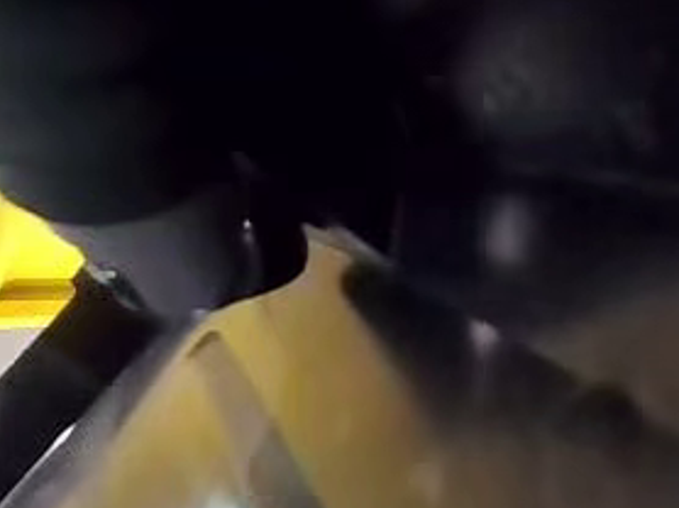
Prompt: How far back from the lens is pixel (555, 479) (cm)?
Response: 8.0 cm.

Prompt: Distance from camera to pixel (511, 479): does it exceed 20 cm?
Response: No.

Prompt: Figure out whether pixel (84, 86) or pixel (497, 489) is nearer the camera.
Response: Pixel (84, 86).

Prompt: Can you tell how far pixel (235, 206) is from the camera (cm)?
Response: 9.0 cm.

